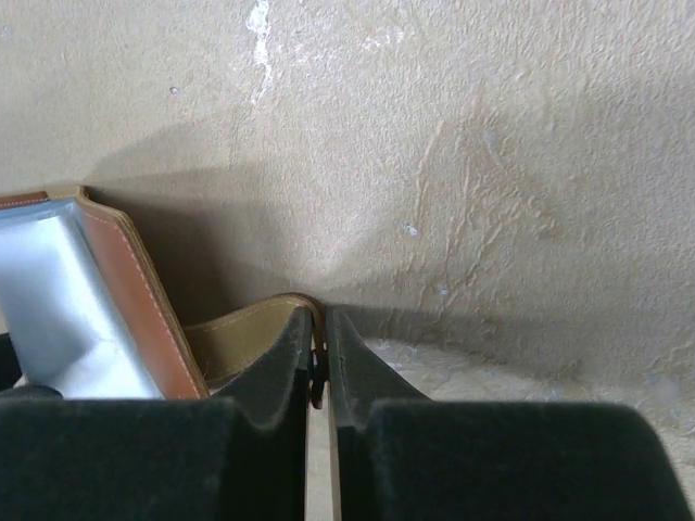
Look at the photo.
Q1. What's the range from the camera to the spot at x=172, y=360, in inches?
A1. Close to 6.7 inches.

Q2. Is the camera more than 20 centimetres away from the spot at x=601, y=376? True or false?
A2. False

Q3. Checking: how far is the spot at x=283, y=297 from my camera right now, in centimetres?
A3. It's roughly 15.5 centimetres from the lens.

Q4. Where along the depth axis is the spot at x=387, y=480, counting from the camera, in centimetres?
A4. Close to 3.4 centimetres.

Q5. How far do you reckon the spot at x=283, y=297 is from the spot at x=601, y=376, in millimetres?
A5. My estimate is 93 millimetres.

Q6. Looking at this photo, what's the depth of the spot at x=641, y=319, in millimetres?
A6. Roughly 113 millimetres from the viewpoint.

